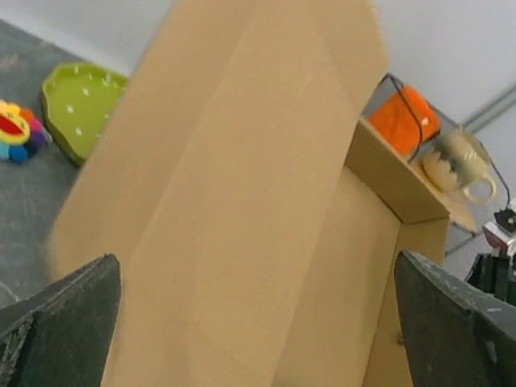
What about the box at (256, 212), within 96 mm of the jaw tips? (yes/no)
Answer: no
